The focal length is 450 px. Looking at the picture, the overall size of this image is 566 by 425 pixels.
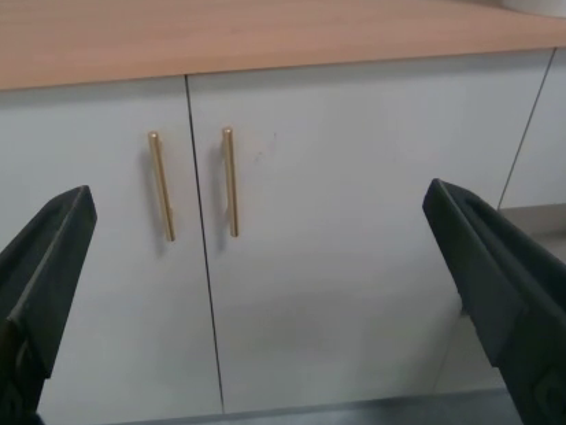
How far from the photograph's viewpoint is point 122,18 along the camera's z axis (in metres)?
0.573

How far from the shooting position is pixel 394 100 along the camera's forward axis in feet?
1.610

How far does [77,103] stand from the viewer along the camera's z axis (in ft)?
1.395

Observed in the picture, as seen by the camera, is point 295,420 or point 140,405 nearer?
point 140,405

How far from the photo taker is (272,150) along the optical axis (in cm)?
49.8

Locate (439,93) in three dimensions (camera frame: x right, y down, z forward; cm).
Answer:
(16.2, -12.5, 49.6)

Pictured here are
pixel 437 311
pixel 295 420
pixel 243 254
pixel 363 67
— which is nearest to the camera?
pixel 363 67

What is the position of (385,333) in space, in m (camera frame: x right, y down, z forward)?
(0.160, 0.192, 0.735)

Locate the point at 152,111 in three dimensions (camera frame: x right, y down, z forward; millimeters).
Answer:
(-133, -103, 445)

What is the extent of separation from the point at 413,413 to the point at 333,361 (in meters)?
0.285

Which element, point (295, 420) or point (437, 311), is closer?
point (437, 311)

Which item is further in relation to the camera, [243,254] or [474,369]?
[474,369]

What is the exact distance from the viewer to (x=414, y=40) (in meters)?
0.455

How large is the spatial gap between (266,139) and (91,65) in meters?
0.192

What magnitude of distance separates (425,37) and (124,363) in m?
0.604

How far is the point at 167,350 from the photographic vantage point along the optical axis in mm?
674

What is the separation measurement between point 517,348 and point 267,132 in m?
0.413

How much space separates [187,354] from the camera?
689 mm

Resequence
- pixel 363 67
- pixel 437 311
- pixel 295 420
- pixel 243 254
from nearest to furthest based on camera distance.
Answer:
pixel 363 67
pixel 243 254
pixel 437 311
pixel 295 420

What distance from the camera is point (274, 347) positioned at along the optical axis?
28.00 inches

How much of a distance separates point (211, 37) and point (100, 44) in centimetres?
12.0

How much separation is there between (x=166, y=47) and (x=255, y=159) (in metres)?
0.150

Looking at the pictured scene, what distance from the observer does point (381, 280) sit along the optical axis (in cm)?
65.8
